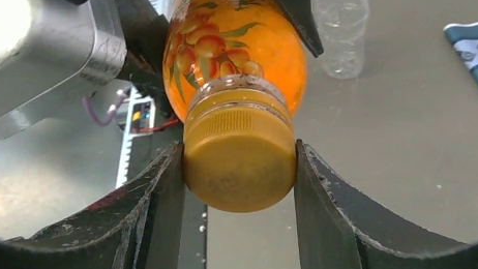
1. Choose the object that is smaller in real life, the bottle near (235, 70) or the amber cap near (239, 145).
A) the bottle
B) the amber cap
B
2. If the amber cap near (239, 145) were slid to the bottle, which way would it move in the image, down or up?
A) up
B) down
A
